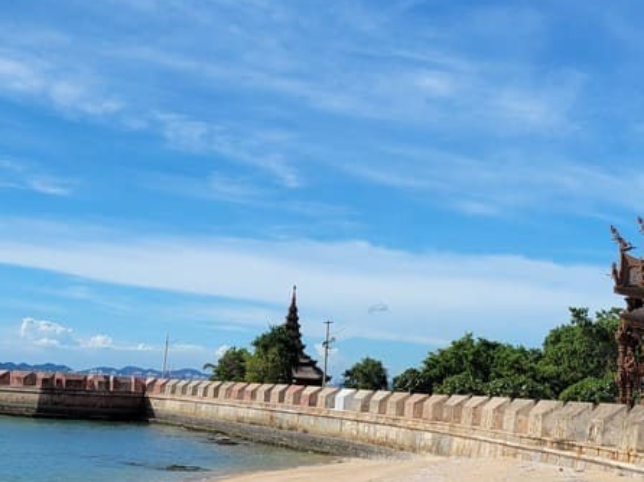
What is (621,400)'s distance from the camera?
4455 cm

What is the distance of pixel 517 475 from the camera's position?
77.9 ft

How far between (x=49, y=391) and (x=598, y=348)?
130 ft

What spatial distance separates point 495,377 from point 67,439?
966 inches

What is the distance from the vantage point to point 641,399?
43.8m

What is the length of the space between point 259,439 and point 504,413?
89.8 feet

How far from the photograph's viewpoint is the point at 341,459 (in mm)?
45573

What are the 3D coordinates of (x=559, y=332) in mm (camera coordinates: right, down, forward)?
(15914, 6171, 68458)

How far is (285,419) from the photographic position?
197 feet

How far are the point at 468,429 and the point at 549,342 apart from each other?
3259 centimetres

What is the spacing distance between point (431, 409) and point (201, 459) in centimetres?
1114

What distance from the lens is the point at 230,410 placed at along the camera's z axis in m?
68.4

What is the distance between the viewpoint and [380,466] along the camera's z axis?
34318 mm

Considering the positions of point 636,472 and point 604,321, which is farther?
point 604,321

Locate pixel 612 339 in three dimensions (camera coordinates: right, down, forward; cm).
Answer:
(1733, 592, 6052)

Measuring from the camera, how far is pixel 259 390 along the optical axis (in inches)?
2630

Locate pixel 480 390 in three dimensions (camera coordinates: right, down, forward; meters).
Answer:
(9.14, 8.65, 59.46)

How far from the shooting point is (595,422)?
85.7 feet

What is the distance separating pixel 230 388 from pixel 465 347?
53.8 feet
